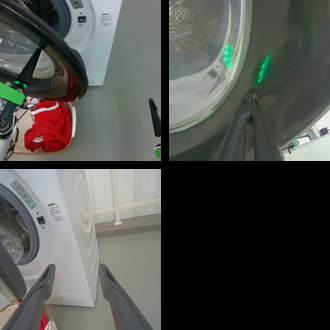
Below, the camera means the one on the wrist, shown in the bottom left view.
Operator: How far away from the viewer does pixel (40,240) sit in inches?
Robot: 15.2 inches.
Operator: How far apart, point to point, are the washing machine near (69,236) and pixel (36,223) in inches?
Robot: 4.7 inches.
Operator: How far apart, point to point, are pixel (122,208) and pixel (146,181) in inches?
Robot: 11.5 inches.
Operator: what depth is the washing machine near (69,236) at
Answer in inches.
Robot: 13.1 inches.
